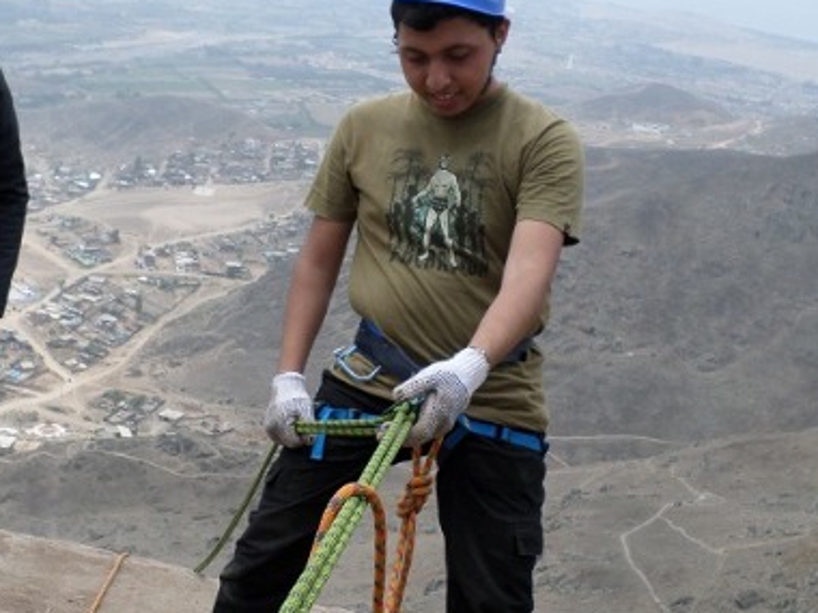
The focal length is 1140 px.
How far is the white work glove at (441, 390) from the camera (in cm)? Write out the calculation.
Endpoints: (395, 399), (486, 356)
Physical span ≈ 17.4 cm
Span in pixels = √((486 - 395)² + (399 - 356)²) = 101 px
Depth = focal length · physical span / span in pixels = 1140 · 17.4 / 101 = 196.4 cm
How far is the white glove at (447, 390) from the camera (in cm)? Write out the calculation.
Endpoints: (394, 399), (486, 356)
Physical span ≈ 17.5 cm
Span in pixels = √((486 - 394)² + (399 - 356)²) = 102 px
Depth = focal length · physical span / span in pixels = 1140 · 17.5 / 102 = 195.6 cm
